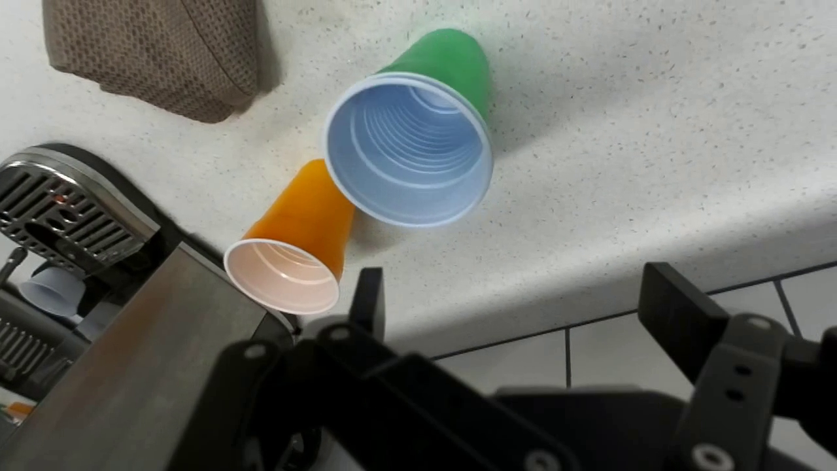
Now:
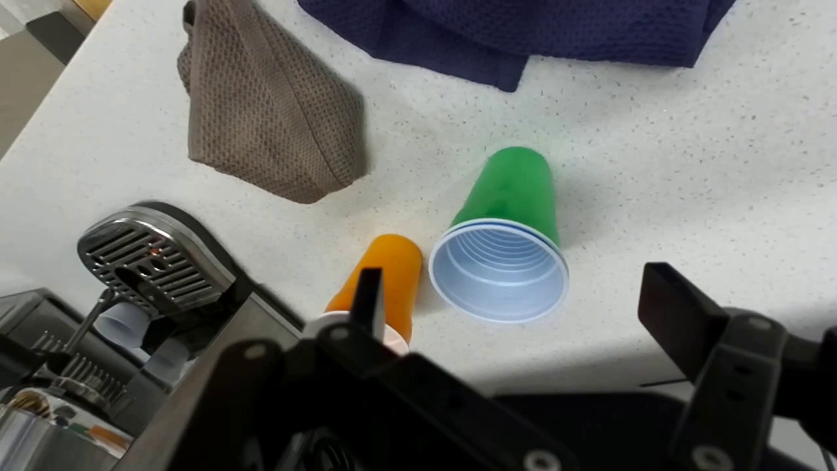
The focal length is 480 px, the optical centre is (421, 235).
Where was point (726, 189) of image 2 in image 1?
[691, 63]
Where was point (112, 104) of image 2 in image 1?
out of view
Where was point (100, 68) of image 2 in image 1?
out of view
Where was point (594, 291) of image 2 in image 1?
[553, 208]
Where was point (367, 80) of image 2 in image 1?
out of view
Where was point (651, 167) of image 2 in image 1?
[602, 41]
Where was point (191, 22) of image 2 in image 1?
out of view
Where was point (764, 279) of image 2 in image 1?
[740, 176]
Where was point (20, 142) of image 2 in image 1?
out of view
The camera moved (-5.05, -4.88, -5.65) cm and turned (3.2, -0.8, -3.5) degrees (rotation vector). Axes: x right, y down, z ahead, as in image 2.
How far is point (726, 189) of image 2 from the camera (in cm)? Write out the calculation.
Same point in image 1: (691, 63)
Lens distortion: small
Corrected for the turn = (691, 63) rotated by (-3.2, 0.8, 3.5) degrees = (704, 108)
Disparity in y = 108 - 189 = -81 px
Pixels from centre = 108 - 235 = -127 px
Depth = (focal length * move down - pixels from centre * move ahead) / disparity = (480 * (-4.88) - (-127) * (-5.65)) / (-81) = (-2342.4 - 717.55) / (-81) = -3059.95 / (-81) = 37.8 cm
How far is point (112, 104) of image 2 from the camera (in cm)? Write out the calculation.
Same point in image 1: out of view, so can't triangulate
Estimated depth ~ 45.8 cm
